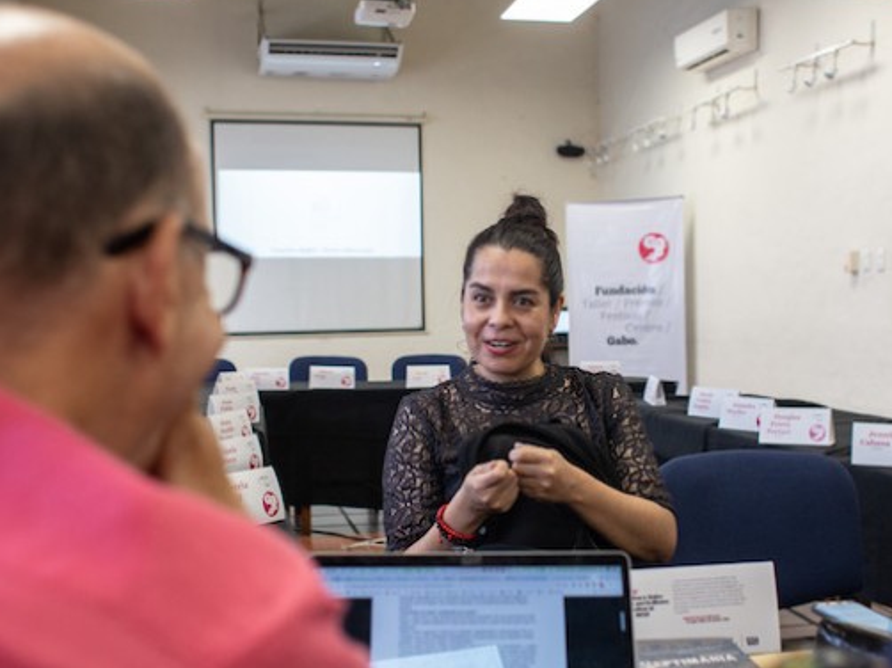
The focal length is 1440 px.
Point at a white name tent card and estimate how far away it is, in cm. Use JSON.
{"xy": [708, 604], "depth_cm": 190.6}
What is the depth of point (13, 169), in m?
0.967
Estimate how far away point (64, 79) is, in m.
0.984
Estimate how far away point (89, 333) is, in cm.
100.2
